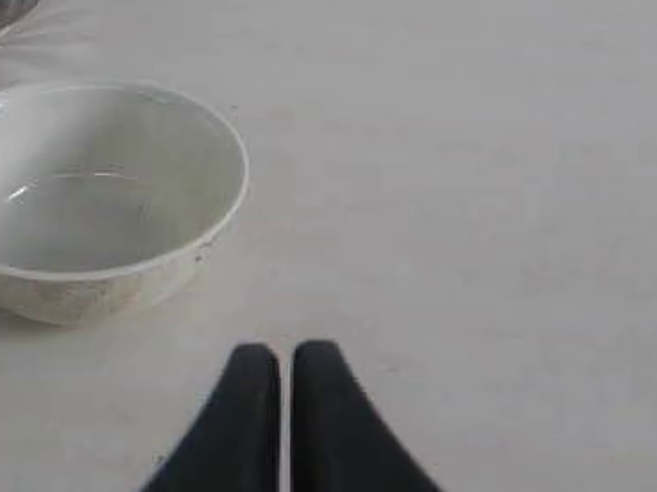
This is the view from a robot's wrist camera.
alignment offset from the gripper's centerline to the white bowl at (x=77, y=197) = 9 centimeters left, 8 centimeters down
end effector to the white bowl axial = 27 centimeters
